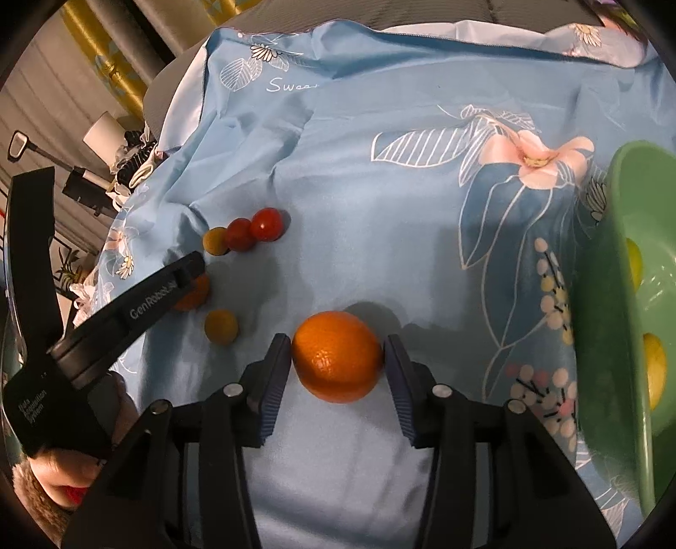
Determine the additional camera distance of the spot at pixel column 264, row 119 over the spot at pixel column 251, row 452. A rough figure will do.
123 millimeters
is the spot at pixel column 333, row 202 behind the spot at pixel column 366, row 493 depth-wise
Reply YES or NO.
YES
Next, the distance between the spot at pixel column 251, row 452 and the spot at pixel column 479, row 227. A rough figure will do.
203 millimeters
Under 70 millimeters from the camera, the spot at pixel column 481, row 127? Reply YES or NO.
NO
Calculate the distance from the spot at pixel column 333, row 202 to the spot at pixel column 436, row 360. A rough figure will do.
134 millimeters
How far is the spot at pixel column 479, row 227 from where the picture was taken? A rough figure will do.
140 millimeters
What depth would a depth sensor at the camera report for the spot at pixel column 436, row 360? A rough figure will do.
126 millimeters
